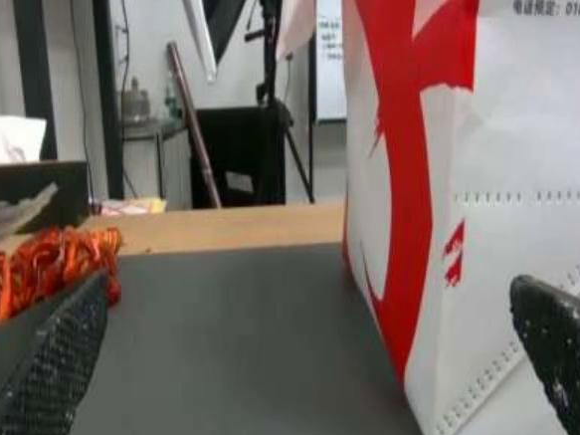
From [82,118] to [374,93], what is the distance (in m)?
1.12

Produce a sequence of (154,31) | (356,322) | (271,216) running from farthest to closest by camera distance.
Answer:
(154,31) > (271,216) > (356,322)

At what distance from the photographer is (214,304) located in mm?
433

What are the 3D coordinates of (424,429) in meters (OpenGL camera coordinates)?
(0.066, -0.078, -0.235)

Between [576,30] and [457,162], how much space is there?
5.9 centimetres

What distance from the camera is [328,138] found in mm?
2899

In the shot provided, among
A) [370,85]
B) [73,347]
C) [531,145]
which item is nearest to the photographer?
[73,347]

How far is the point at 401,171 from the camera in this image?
260 millimetres

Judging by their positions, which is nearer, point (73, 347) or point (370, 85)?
point (73, 347)

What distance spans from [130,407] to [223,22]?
114.8 cm

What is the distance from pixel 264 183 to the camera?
2.40 m

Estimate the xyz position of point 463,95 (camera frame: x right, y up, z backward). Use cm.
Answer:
(7.0, 3.7, -20.2)

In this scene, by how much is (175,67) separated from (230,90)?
1.086 feet

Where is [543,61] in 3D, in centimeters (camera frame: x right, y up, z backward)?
(10.2, 4.7, -20.2)

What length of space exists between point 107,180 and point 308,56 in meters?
1.46

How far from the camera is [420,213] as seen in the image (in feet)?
0.78

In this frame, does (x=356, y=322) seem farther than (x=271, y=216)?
No

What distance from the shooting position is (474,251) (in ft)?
0.69

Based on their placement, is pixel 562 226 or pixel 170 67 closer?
pixel 562 226

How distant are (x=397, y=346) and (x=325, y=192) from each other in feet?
8.77

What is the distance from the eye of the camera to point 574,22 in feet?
0.66

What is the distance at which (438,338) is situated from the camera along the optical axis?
21.8 cm

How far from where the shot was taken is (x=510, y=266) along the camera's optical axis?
21.2 centimetres
